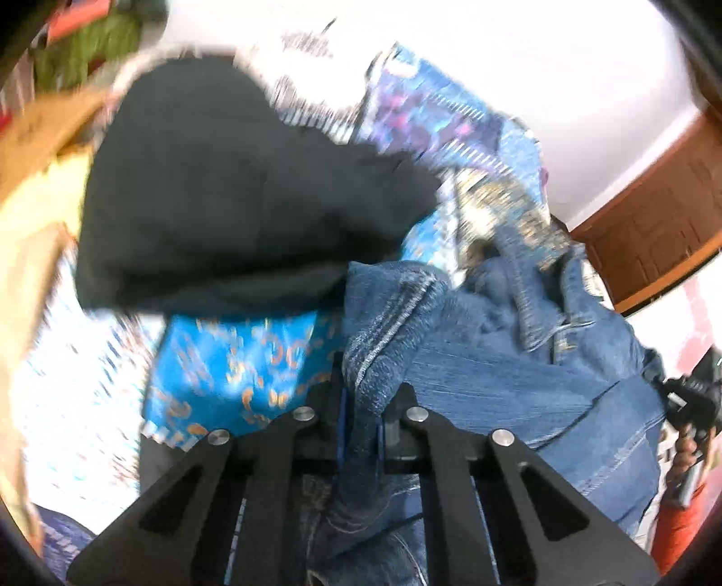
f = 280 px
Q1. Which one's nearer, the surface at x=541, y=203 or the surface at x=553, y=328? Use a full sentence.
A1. Of the surface at x=541, y=203 and the surface at x=553, y=328, the lower depth value goes to the surface at x=553, y=328.

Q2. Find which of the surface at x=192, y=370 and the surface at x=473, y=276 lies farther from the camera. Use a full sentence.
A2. Measured from the camera, the farther of the surface at x=192, y=370 and the surface at x=473, y=276 is the surface at x=473, y=276.

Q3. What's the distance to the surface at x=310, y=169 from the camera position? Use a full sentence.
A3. Measured from the camera, the surface at x=310, y=169 is 12.8 centimeters away.

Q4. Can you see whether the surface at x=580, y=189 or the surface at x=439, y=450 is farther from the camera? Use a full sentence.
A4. Out of the surface at x=580, y=189 and the surface at x=439, y=450, the one further from the camera is the surface at x=580, y=189.

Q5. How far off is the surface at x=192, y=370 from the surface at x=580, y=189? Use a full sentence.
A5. The distance of the surface at x=580, y=189 from the surface at x=192, y=370 is about 229.0 centimeters.

